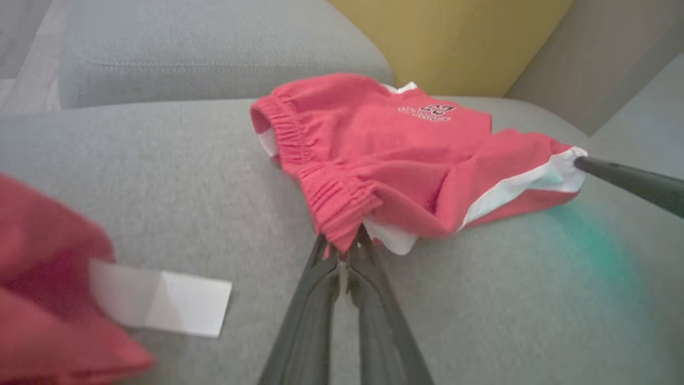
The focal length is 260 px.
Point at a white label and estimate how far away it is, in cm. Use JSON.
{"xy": [160, 301], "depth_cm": 11.7}
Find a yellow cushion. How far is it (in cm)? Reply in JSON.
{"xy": [454, 43], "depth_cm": 49.1}
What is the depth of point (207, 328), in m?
0.12
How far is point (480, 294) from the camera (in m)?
0.17
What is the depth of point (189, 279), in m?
0.13
